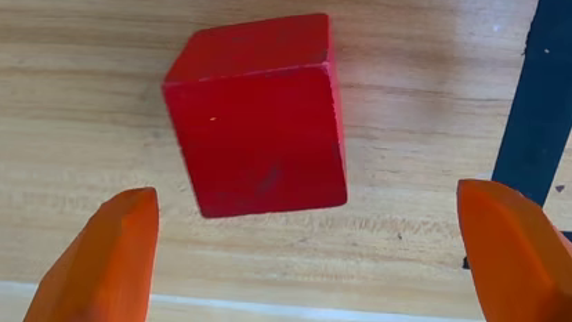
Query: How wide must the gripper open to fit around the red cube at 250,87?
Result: The red cube at 250,87: about 39 mm.
